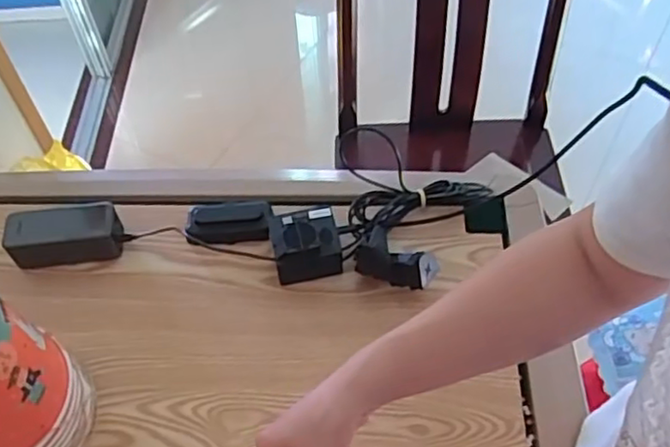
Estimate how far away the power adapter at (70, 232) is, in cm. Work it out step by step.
Edges: (1, 244), (124, 230)
Physical size ~ 14.9 cm
Size in pixels = sqrt((124 - 1)**2 + (244 - 230)**2) = 124 px
Focal length ~ 650 px
Depth = focal length * physical size / size in pixels = 650 * 14.9 / 124 = 78.1 cm
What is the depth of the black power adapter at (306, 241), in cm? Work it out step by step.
Edges: (299, 211), (313, 280)
Physical size ~ 8.2 cm
Size in pixels = sqrt((313 - 299)**2 + (280 - 211)**2) = 70 px
Depth = focal length * physical size / size in pixels = 650 * 8.2 / 70 = 76.1 cm
